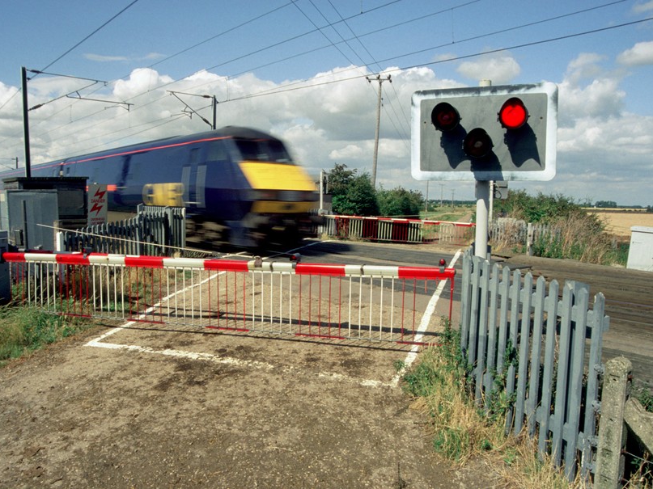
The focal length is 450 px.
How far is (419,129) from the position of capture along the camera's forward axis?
4.28 metres

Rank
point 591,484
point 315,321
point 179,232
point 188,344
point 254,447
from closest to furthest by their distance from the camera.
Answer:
point 591,484 → point 254,447 → point 188,344 → point 315,321 → point 179,232

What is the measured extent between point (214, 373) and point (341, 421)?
1.67 metres

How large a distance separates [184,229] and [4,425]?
9.44 meters

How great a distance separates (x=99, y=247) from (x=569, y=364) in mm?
9245

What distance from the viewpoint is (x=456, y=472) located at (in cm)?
330

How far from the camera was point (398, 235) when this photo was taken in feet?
76.9

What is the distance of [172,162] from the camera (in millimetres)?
14405

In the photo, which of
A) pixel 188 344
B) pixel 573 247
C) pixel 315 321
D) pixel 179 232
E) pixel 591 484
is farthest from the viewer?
pixel 573 247

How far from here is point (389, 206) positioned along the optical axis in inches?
1252

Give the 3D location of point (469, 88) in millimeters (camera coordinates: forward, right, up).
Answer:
(4116, 1292, 1413)

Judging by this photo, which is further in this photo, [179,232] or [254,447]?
[179,232]

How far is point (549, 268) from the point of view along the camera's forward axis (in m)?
12.7

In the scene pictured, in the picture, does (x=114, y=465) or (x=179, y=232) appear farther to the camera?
(x=179, y=232)

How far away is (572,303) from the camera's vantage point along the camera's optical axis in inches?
124

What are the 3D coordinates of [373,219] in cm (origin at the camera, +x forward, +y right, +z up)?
(2105, 217, 117)

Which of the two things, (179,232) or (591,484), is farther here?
(179,232)

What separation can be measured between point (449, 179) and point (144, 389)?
369 cm

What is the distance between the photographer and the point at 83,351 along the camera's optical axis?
5.59 meters

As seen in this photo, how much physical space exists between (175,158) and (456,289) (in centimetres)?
968

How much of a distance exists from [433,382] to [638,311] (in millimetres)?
5742

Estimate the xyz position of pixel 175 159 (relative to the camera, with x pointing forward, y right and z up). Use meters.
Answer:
(14.26, -4.84, 2.73)

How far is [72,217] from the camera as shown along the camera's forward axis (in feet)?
44.0
